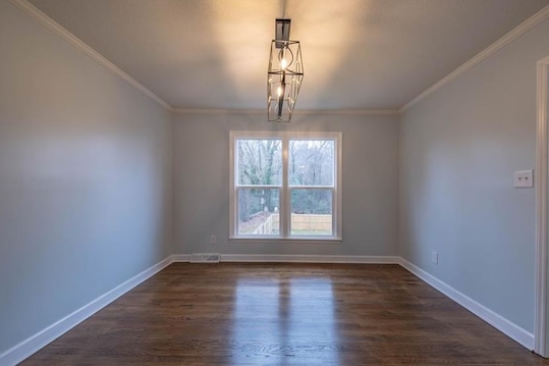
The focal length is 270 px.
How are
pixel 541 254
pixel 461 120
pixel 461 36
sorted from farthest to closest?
pixel 461 120 → pixel 461 36 → pixel 541 254

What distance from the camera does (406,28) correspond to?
6.87 feet

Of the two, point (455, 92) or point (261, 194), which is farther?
point (261, 194)

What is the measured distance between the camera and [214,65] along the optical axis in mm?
2770

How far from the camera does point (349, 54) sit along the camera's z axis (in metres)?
2.50

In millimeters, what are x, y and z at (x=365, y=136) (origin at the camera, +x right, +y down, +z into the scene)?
(1424, -725, 4304)

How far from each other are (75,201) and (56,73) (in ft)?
3.24

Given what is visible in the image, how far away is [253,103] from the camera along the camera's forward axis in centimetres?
400

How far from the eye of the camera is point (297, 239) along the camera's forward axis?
4.32 metres

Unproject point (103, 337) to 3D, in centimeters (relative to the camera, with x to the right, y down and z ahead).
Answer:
(-131, 119, 208)

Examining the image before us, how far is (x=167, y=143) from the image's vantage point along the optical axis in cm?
418

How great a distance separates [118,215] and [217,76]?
1.81 metres

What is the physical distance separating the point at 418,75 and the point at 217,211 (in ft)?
10.5

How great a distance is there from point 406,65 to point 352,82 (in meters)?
0.59

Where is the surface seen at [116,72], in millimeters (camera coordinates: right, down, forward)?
(-1616, -1121, 2905)

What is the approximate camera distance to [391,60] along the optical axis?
2.62 metres

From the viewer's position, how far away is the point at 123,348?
1.96m

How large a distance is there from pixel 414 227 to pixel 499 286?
1599 millimetres

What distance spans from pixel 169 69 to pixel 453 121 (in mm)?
3025

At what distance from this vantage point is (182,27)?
214cm

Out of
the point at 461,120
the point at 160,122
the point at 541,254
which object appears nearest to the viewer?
the point at 541,254

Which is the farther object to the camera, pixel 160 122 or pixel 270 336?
pixel 160 122

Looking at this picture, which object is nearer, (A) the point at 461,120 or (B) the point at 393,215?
(A) the point at 461,120
